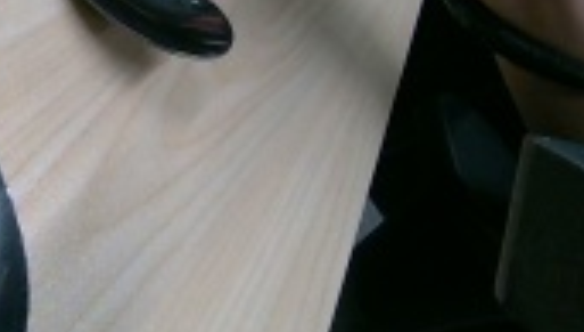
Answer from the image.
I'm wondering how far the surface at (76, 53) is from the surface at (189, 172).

Around 3.9 cm, point to point.

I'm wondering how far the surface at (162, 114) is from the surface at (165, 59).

Around 1.8 cm, point to point.

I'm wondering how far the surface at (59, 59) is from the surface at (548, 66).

Around 20.4 cm, point to point.

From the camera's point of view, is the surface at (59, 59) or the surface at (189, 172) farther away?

The surface at (189, 172) is further away.

